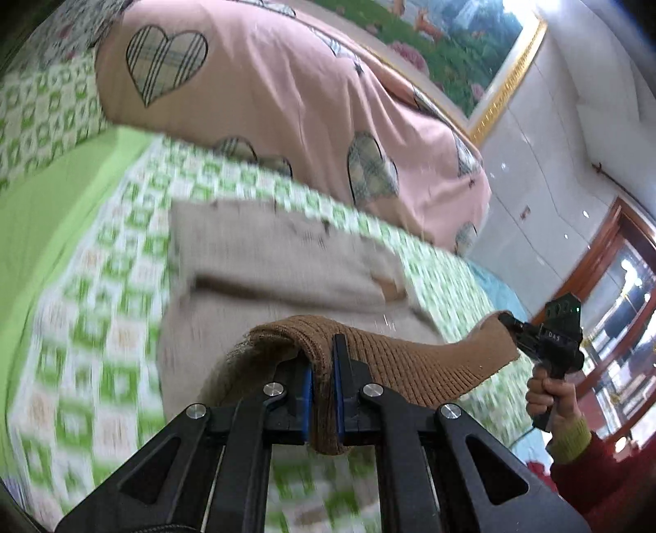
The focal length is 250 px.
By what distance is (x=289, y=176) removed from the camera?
581mm

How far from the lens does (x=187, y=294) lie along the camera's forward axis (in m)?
0.251

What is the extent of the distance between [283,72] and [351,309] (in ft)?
1.620

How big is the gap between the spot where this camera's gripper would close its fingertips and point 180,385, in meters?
0.154

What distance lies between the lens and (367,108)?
51.0cm

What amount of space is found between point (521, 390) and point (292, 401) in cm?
70.8

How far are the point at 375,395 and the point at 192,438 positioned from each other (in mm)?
60

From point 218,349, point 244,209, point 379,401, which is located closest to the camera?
point 379,401

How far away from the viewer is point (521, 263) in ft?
4.859

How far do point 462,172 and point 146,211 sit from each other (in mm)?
935

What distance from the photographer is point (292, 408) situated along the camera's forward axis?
0.073 m

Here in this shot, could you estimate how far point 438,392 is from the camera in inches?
5.29

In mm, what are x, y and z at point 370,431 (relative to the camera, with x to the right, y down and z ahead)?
(14, 47, 65)

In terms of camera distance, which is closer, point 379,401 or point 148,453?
point 148,453

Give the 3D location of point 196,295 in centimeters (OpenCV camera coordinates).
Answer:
(-14.3, 2.3, 26.1)

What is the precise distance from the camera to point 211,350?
231mm

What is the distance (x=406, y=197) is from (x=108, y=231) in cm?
73.3

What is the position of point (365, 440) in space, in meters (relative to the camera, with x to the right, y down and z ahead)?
(0.013, 0.052, 0.066)

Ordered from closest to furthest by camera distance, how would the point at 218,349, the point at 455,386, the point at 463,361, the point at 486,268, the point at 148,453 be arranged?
the point at 148,453 < the point at 455,386 < the point at 463,361 < the point at 218,349 < the point at 486,268

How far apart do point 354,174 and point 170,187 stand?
1.478ft

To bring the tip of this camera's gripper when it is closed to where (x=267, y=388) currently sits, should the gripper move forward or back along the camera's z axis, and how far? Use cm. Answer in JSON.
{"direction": "back", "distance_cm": 5.1}

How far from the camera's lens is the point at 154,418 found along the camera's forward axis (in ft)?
0.507

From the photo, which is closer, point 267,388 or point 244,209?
point 267,388

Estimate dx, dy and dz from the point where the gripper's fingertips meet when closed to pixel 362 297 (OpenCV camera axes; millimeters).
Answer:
(66, 2, 289)

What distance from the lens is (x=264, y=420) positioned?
64 millimetres

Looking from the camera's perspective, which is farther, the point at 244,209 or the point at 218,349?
the point at 244,209

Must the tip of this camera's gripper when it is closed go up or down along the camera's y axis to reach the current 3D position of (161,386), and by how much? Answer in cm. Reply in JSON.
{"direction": "down", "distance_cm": 6.4}
